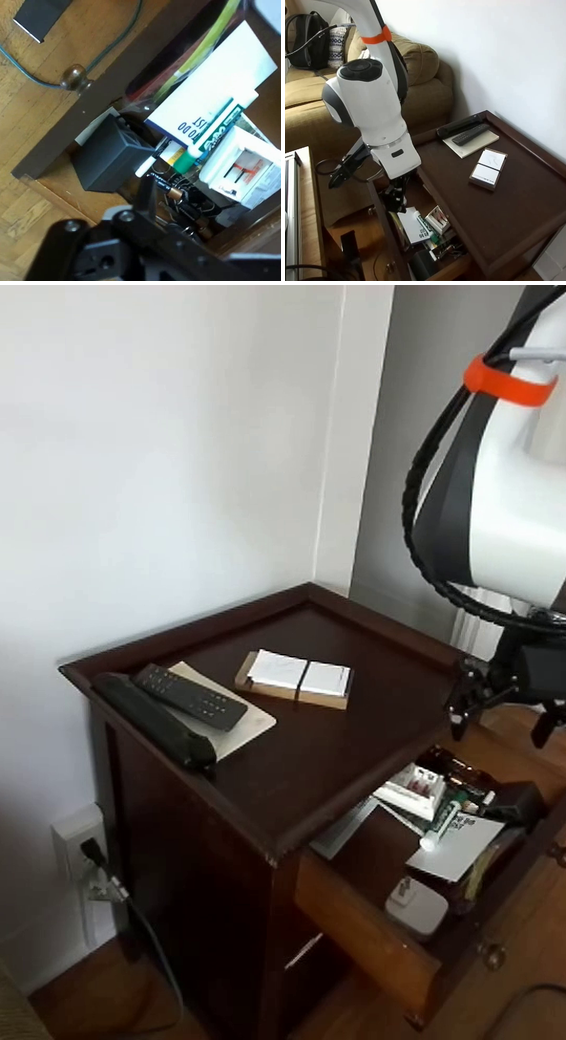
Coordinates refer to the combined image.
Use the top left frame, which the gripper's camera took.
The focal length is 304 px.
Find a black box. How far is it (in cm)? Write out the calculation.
Pixel: (108, 155)
Edges: (83, 188), (132, 132)
Size in the image = √((132 − 83)² + (188 − 132)²) = 74 px
Real size ≈ 8.2 cm
Depth = focal length × real size ÷ size in the image = 304 × 8.2 ÷ 74 = 33.7 cm
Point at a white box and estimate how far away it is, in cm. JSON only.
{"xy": [248, 165], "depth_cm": 32.2}
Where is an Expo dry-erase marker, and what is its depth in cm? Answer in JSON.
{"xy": [216, 132], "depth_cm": 31.8}
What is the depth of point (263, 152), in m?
0.30
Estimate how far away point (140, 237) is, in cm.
10.1
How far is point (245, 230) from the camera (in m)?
0.24
